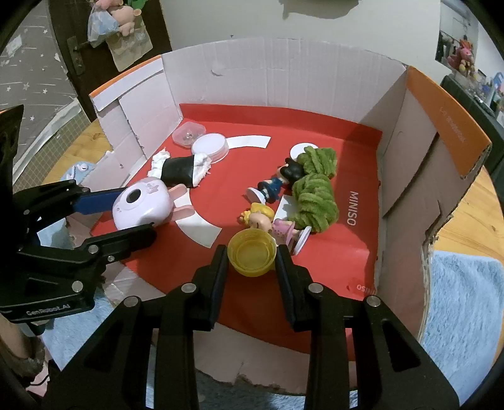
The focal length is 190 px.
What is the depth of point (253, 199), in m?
0.149
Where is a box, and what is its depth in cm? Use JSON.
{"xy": [342, 89], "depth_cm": 14.8}
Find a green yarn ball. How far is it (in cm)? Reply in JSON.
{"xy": [317, 208], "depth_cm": 11.8}
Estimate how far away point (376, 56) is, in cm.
10.5
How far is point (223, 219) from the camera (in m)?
0.154
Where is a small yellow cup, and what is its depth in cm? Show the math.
Location: (252, 248)
Edges: (247, 276), (255, 228)
Apparent size = sqrt((255 - 247)**2 + (276 - 228)**2) = 49 px
Real size ~ 3.0 cm
Distance from the camera = focal length * real size / apparent size = 190 * 3.0 / 49 = 11.6 cm
